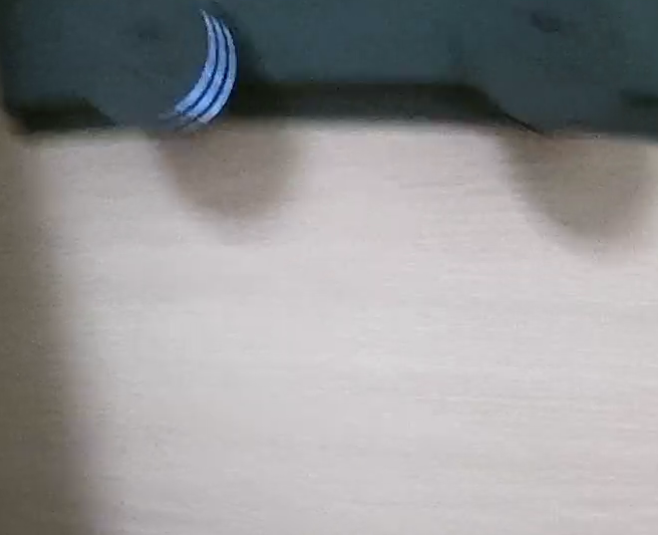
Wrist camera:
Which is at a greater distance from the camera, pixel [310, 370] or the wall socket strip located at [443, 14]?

Pixel [310, 370].

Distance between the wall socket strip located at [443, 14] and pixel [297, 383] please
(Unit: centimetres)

16.8 cm.

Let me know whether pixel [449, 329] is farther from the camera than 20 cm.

Yes.

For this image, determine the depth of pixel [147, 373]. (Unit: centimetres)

33.7 cm.

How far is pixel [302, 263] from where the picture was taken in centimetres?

31.4 cm.

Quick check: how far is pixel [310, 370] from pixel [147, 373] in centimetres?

7.8 cm.

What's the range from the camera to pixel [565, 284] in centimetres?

29.5 cm.

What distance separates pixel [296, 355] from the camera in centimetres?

32.2 cm.

